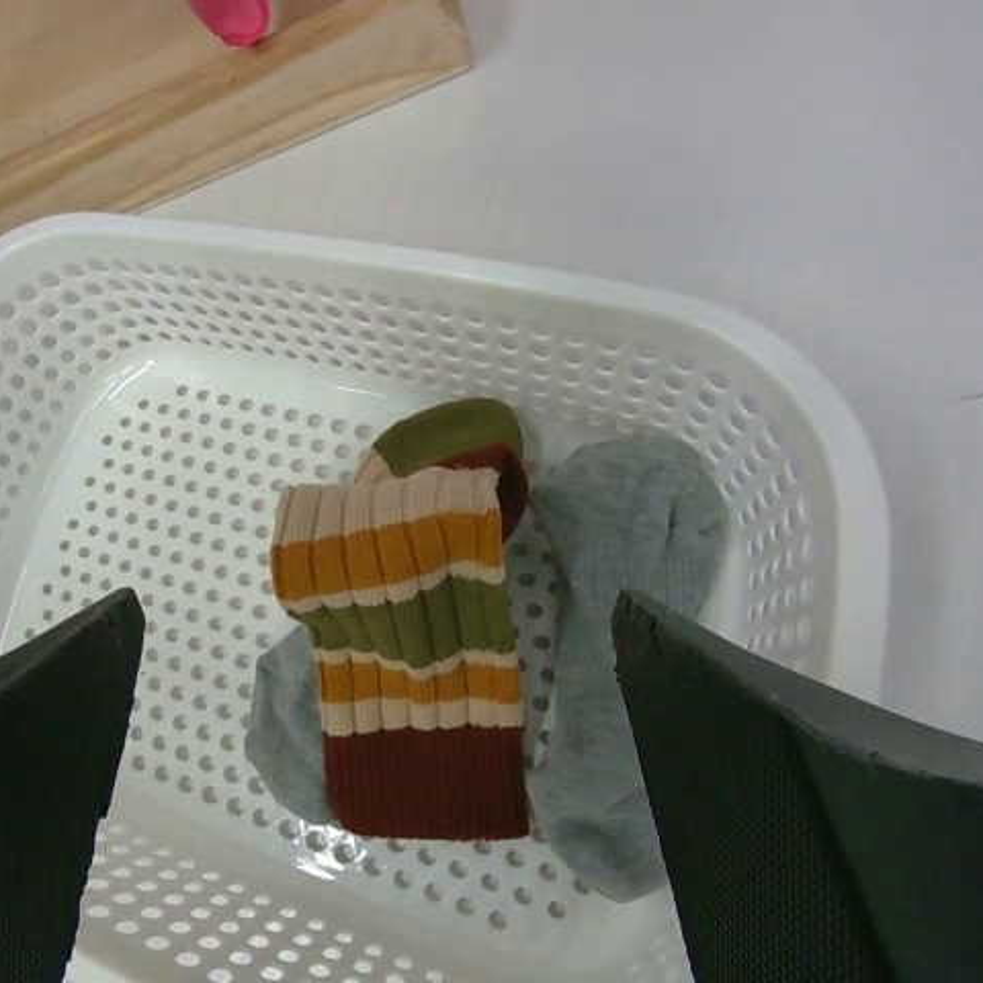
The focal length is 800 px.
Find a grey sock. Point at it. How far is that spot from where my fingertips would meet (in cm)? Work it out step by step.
Where the fingertips would meet: at (372, 605), depth ≈ 14.9 cm
Grey sock: at (285, 736), depth ≈ 29.8 cm
Forward = object depth - fingertip depth = 29.8 - 14.9 = 14.9 cm
Right of the fingertips ≈ -3.4 cm
Down from the fingertips ≈ 7.0 cm
Total distance = sqrt(forward^2 + right^2 + down^2) = sqrt(14.9^2 + (-3.4)^2 + 7.0^2) = 16.8 cm
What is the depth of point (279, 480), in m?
0.35
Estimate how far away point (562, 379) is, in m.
0.28
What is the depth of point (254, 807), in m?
0.31
